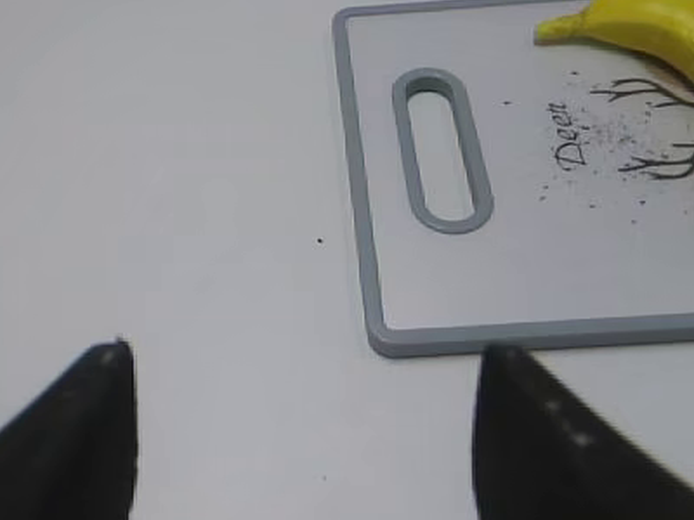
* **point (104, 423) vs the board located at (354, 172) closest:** Point (104, 423).
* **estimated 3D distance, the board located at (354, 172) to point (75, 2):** 224 millimetres.
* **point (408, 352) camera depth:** 375 millimetres.
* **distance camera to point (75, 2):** 513 millimetres.
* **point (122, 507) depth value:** 113 millimetres.
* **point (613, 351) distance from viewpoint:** 381 millimetres.
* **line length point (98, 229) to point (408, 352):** 164 millimetres.
